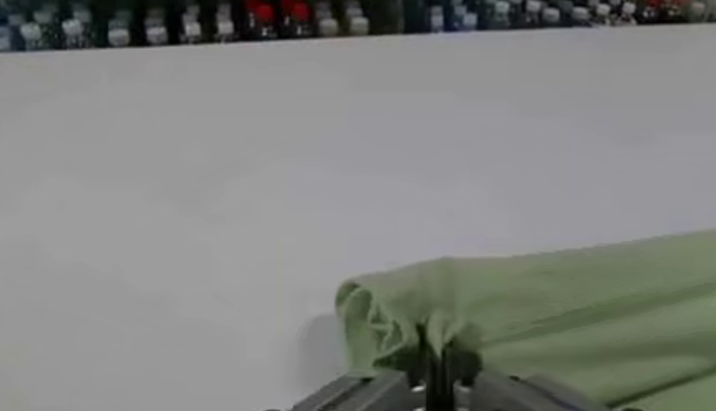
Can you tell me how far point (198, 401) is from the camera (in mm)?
226

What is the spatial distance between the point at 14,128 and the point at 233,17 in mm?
962

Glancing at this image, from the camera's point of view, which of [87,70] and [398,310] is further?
[87,70]

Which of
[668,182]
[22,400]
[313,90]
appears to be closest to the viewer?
[22,400]

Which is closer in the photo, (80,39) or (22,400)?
(22,400)

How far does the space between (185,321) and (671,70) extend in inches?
19.31

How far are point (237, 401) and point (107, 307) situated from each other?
0.086 m

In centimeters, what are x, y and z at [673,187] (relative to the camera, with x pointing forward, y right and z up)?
(35.7, 21.4, 1.3)

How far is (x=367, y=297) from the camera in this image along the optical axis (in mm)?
262

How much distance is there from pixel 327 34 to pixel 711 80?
0.902m

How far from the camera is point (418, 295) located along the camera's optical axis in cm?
25.9

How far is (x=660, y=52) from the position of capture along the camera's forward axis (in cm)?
54.5

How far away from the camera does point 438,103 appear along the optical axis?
441 millimetres

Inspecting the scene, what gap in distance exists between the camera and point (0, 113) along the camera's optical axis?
41.1 cm

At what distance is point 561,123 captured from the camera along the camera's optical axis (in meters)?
0.422

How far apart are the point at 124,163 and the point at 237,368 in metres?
0.184

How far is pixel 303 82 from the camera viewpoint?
0.464 metres

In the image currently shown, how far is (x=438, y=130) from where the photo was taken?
16.05 inches

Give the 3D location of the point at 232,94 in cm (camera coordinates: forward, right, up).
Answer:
(44.3, -9.7, 8.7)

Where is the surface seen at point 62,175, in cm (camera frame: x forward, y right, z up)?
(35.1, -18.0, 1.8)

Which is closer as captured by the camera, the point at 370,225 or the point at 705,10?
the point at 370,225

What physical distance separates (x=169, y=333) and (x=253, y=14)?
1079 millimetres

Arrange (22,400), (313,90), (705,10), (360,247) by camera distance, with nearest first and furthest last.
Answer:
1. (22,400)
2. (360,247)
3. (313,90)
4. (705,10)
